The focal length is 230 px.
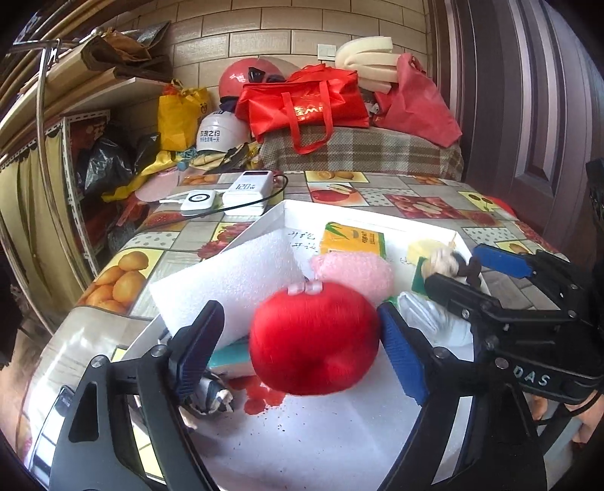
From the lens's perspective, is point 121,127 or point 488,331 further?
point 121,127

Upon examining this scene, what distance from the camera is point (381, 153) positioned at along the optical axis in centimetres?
68.4

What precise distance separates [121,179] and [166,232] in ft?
1.984

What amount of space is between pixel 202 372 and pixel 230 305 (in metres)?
0.053

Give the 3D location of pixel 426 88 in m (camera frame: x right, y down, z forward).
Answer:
(0.437, -0.547, 0.571)

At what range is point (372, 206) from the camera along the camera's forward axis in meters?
0.415

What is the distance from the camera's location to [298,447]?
101 mm

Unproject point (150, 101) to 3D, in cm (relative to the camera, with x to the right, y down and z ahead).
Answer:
(-67.6, -66.9, 74.5)

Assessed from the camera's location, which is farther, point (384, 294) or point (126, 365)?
point (384, 294)

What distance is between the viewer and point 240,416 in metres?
0.117

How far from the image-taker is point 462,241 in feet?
0.774

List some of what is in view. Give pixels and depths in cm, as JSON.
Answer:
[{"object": "white tray", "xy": [358, 426], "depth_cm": 11.1}, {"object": "red plush apple", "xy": [315, 339], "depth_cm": 9.6}, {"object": "red stain", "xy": [260, 397], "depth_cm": 13.0}]

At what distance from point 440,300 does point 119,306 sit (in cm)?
28.5

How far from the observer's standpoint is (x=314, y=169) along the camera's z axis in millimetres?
717

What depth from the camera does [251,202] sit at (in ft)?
1.138

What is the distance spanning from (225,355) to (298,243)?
0.188 meters

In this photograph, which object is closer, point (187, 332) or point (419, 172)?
point (187, 332)

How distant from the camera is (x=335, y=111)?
1.960 ft
